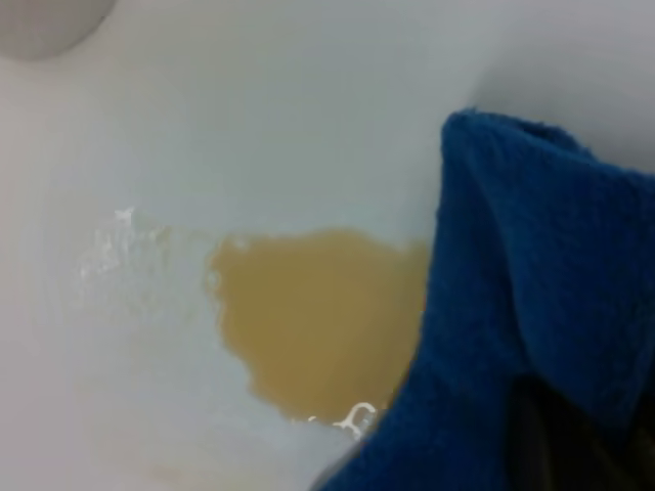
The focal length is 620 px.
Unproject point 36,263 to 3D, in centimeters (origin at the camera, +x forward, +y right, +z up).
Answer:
(17.0, -7.7, -0.3)

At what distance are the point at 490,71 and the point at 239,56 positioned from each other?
0.200ft

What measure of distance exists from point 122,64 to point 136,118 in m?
0.015

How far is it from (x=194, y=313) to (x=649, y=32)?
0.123 m

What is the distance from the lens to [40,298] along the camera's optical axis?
6.69 inches

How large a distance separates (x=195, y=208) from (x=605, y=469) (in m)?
0.109

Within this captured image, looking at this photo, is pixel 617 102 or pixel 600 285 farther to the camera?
pixel 617 102

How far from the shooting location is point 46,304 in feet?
0.556

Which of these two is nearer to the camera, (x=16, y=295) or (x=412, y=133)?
(x=412, y=133)

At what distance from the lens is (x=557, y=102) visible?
139 millimetres

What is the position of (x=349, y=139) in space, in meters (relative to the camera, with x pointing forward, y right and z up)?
(0.150, 0.007, 0.027)

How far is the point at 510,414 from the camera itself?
0.117 metres

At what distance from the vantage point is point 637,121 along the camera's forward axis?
135 mm

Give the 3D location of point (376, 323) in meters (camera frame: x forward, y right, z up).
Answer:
(0.149, 0.013, -0.017)

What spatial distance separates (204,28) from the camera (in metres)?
0.159

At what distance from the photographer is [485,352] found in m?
0.116

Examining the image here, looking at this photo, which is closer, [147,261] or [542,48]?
[542,48]

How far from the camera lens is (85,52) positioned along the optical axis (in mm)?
166

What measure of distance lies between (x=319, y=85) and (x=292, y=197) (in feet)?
0.092

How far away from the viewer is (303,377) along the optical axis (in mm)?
153

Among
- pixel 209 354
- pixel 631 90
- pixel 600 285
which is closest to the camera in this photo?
pixel 600 285

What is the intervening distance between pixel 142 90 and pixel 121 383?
3.02 inches

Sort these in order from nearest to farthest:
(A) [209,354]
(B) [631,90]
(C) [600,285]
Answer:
1. (C) [600,285]
2. (B) [631,90]
3. (A) [209,354]
